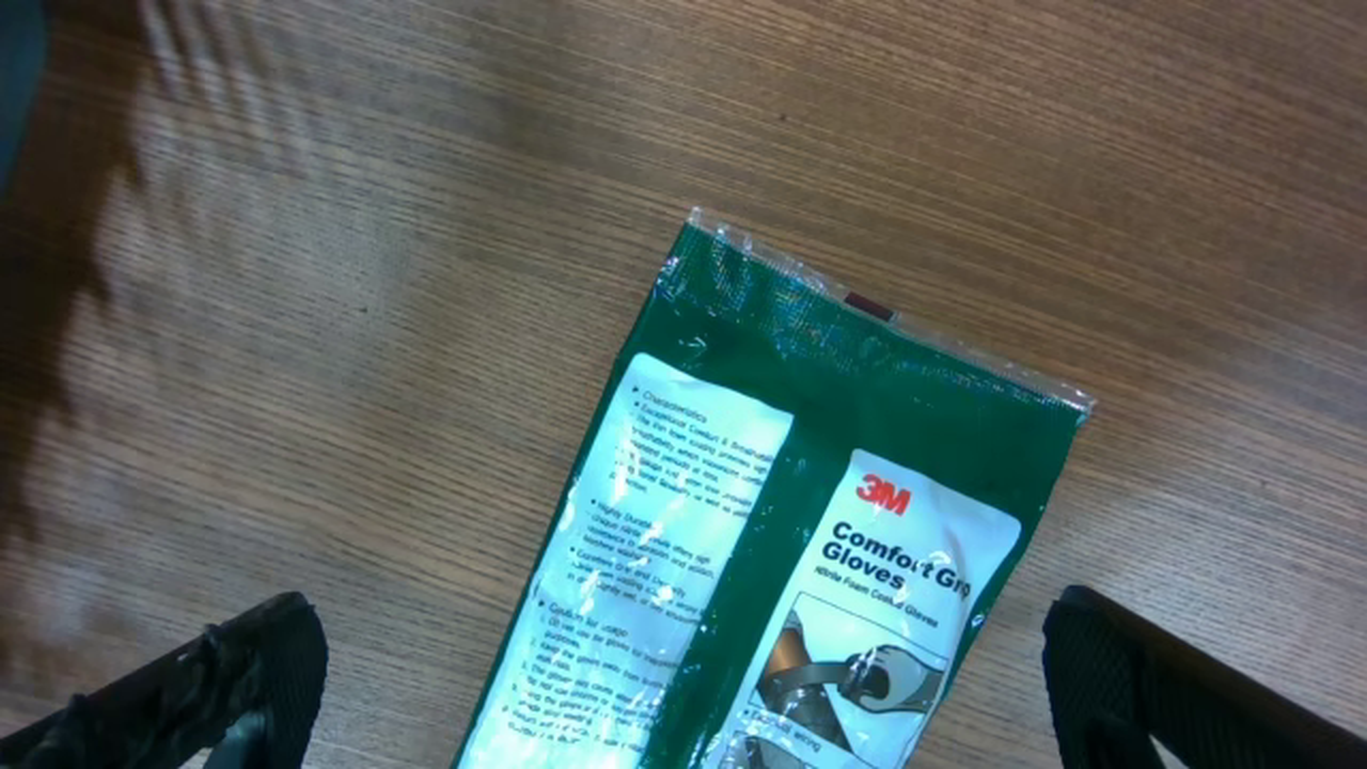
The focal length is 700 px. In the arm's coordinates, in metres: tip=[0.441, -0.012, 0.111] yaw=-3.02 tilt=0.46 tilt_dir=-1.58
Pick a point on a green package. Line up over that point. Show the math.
Green package: at (819, 462)
Where the gripper would land: (659, 499)
Error right in the image ~ 0.048 m
Error up in the image ~ 0.010 m
Image right, in the arm's axes = (cos(yaw), sin(yaw)) = (cos(-3.02), sin(-3.02)) = (-0.993, -0.121)
Image up, in the arm's axes = (-sin(yaw), cos(yaw)) = (0.121, -0.993)
Move = error right * image right + error up * image up = 0.048 * (-0.993, -0.121) + 0.010 * (0.121, -0.993) = (-0.046, -0.016) m
Goal = tip + move = (0.441, -0.012) + (-0.046, -0.016) = (0.395, -0.028) m
Distance to move = sqrt((-0.046)**2 + (-0.016)**2) = 0.049 m
Lined up before the move (within 0.02 m)? 0.049 >= 0.02, so no
